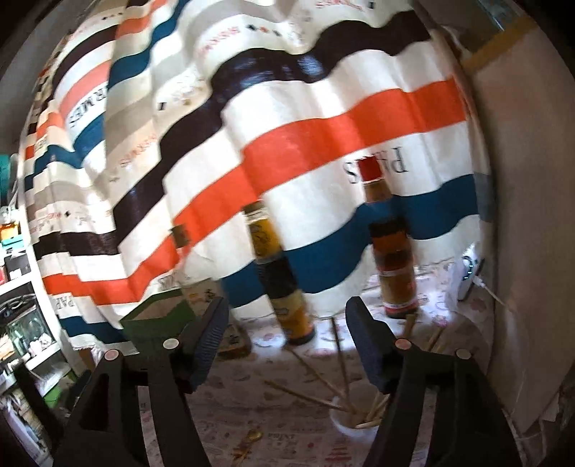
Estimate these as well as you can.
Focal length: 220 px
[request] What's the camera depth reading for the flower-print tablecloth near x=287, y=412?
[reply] 347 mm
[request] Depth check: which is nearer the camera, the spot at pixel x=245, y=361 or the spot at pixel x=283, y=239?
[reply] The spot at pixel x=283, y=239
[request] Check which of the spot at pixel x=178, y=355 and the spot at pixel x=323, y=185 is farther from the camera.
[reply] The spot at pixel x=323, y=185
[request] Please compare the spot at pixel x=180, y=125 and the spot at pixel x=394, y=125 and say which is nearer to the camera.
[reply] The spot at pixel x=394, y=125
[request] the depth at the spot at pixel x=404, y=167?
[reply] 241 mm
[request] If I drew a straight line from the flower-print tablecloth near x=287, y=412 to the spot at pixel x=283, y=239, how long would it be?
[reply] 352 mm
